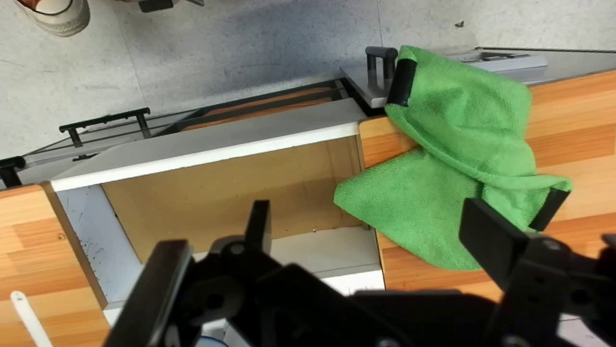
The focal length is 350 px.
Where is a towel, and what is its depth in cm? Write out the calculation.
Pixel: (461, 145)
Edge pixels: (422, 258), (505, 77)
Apparent size = √((505 - 422)² + (258 - 77)²) = 199 px
Physical size ≈ 19.2 cm
Distance = focal length × physical size / apparent size = 350 × 19.2 / 199 = 33.8 cm
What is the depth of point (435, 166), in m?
0.34
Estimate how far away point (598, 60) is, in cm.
37.7
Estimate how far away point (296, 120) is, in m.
0.44
